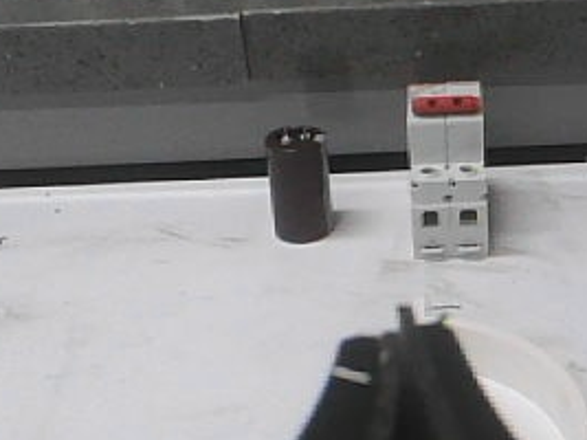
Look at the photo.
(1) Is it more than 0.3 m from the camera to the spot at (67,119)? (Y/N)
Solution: Y
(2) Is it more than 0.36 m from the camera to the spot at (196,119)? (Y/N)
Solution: Y
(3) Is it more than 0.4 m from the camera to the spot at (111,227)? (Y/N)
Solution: Y
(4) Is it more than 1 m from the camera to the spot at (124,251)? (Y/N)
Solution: N
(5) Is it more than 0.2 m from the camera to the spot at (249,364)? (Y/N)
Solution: Y
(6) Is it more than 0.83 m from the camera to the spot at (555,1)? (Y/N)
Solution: N
